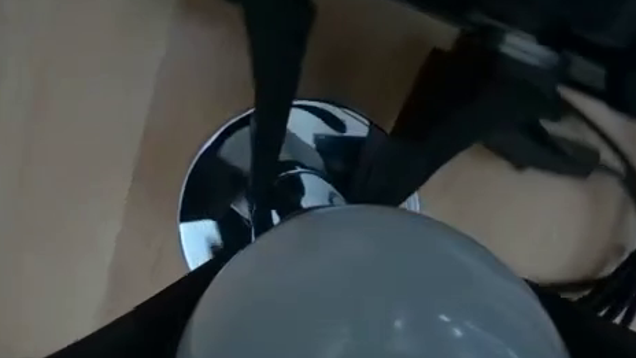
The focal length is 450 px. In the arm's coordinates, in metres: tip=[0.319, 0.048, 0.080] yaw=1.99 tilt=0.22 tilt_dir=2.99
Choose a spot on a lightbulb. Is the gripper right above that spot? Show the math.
Lightbulb: at (373, 317)
Where the gripper would land: (343, 271)
Gap right in the picture ≈ -0.006 m (measured parallel to the ground, though from here the point appears right of the landing spot)
Gap up in the picture ≈ 0.010 m (measured parallel to the ground, though from here the point appears below the landing spot)
Picture right, in the arm's axes = (cos(yaw), sin(yaw)) = (cos(1.99), sin(1.99)) = (-0.407, 0.913)
Picture up, in the arm's axes = (-sin(yaw), cos(yaw)) = (-0.913, -0.407)
Move = gap right × picture right + gap up × picture up = -0.006 × (-0.407, 0.913) + 0.010 × (-0.913, -0.407) = (-0.007, -0.010) m
New position = tip + move = (0.319, 0.048) + (-0.007, -0.010) = (0.312, 0.038) m
Length of the move = √((-0.007)² + (-0.010)²) = 0.012 m
Lined up (within 0.02 m)? 0.012 < 0.02, so yes
